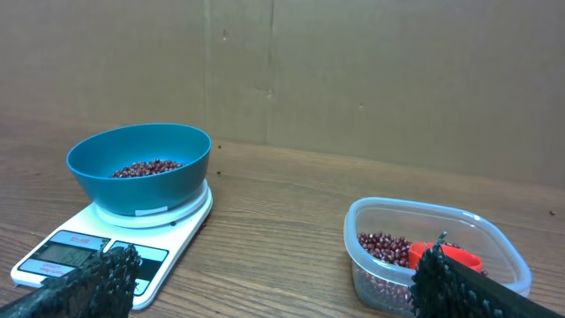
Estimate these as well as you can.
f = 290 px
Q: Give the depth of the point at (261, 133) relative to the camera.
A: 25.3 in
Q: What distance is the point at (130, 92) from the camera at?
A: 26.6 in
Q: Can you tell me whether the point at (152, 278) or the point at (107, 270) is closer to the camera?
A: The point at (107, 270)
